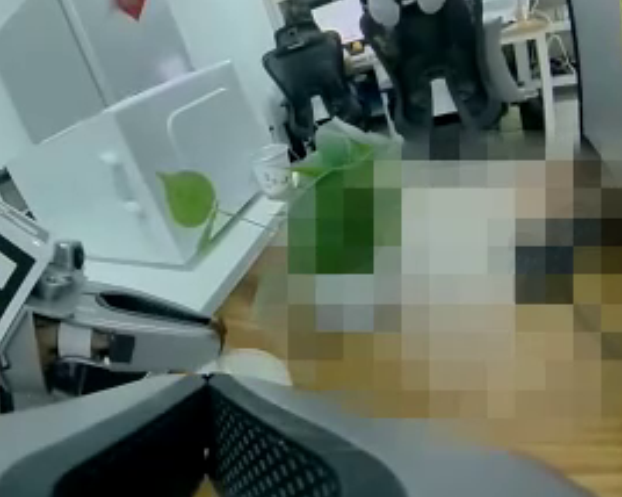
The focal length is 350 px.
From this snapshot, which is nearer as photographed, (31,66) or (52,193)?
(52,193)

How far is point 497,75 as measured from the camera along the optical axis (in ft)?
4.683

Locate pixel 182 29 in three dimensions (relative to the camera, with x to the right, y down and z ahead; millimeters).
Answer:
(-694, -1283, 1706)

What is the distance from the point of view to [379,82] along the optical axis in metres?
2.399

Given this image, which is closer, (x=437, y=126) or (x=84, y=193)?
(x=84, y=193)

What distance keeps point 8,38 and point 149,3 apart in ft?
1.797

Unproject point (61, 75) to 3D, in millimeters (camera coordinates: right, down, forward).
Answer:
(-783, -562, 855)

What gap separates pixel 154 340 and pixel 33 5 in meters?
1.232

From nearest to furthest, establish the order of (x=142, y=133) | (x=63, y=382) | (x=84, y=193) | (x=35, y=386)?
(x=35, y=386), (x=63, y=382), (x=142, y=133), (x=84, y=193)

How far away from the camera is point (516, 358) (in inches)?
11.54

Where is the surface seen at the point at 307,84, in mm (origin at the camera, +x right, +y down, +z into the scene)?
(11, -1004, 2055)

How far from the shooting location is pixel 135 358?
19.7 centimetres

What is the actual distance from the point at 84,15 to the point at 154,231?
856mm

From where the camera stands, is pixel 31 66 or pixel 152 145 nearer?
pixel 152 145

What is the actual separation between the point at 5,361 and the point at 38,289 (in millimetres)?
47

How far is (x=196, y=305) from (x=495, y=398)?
333mm

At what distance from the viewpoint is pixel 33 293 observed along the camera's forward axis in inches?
6.44

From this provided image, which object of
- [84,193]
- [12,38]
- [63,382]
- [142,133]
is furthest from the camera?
[12,38]

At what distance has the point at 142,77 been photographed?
39.16 inches

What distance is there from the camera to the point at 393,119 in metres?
1.716

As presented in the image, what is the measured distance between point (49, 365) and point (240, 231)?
0.398m

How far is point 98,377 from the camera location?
22.1cm

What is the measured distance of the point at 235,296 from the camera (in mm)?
468
